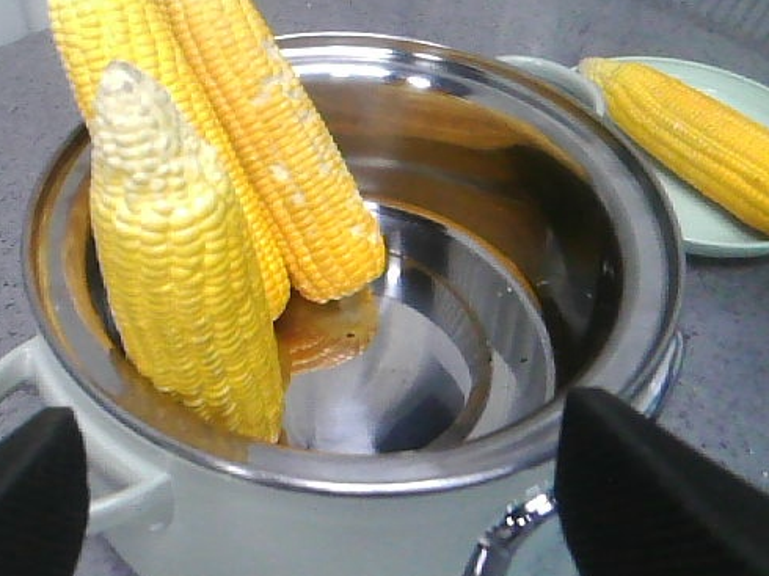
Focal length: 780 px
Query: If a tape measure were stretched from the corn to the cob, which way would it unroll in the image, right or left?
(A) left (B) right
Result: A
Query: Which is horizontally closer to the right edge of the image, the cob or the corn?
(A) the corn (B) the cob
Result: A
